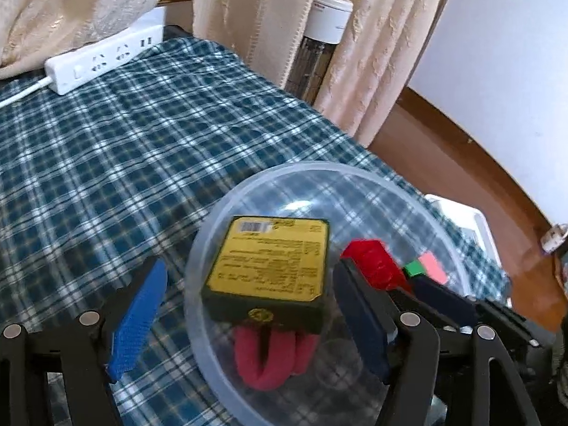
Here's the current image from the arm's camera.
Q: If the white power strip at 102,59 should be pushed away from the yellow label at 270,264, do the fingers go on its left or right side in the camera image?
A: left
B: right
A: B
Q: If the gripper traveled in a straight line from the camera to each object, which trip would be longer, the yellow label at 270,264 or the white power strip at 102,59?
A: the white power strip
B: the yellow label
A: A
Q: If you rotated this photo by 180 degrees, would the white power strip at 102,59 be the lower of the two, compared with the yellow label at 270,264?
A: yes
B: no
A: A
Q: To drag the white power strip at 102,59 toward the middle of the image, which side of it do you hold, right or left?
A: left
B: right
A: B
Q: If a photographer sorted just the yellow label at 270,264 and the white power strip at 102,59 into near and far layers, would the white power strip at 102,59 go in the background or the foreground?
A: the background
B: the foreground
A: A
